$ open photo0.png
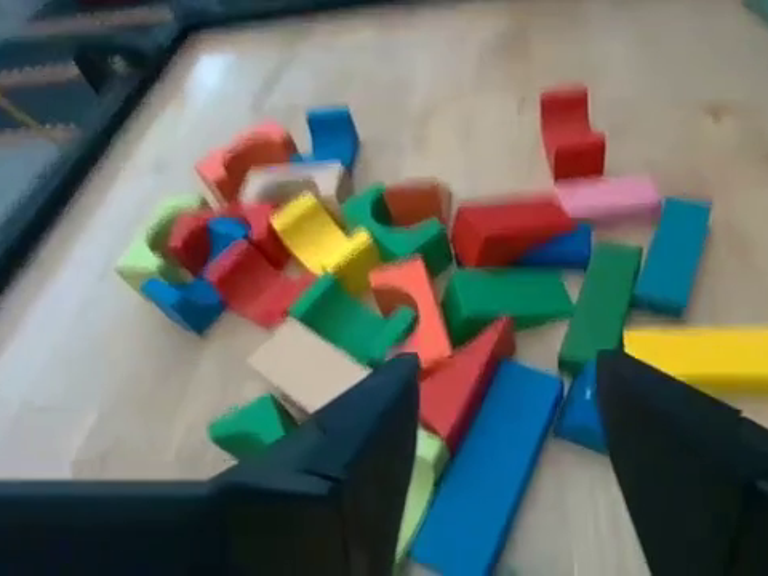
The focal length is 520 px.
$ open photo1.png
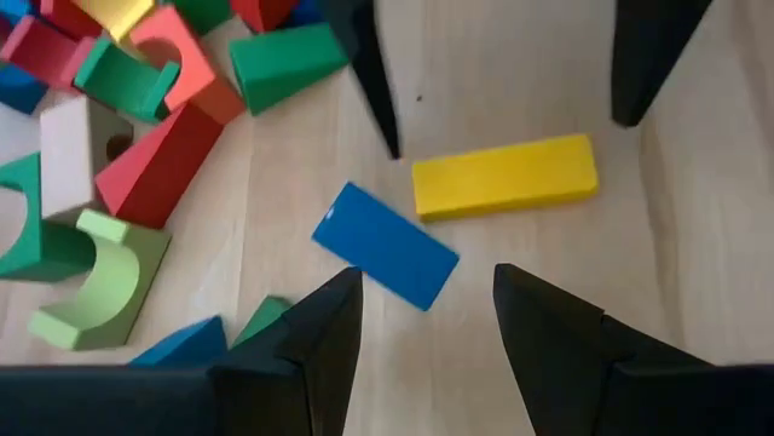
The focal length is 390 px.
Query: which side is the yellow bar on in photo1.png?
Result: Right
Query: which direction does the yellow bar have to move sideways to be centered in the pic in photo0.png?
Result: Left
